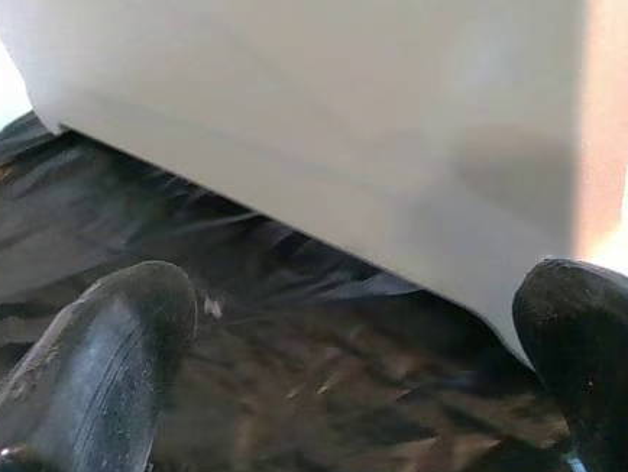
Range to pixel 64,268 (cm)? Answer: 34.3
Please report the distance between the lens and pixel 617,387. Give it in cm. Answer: 7.6
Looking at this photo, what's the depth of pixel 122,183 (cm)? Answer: 40.4
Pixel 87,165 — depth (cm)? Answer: 43.7
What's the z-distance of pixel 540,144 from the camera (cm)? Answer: 15.8
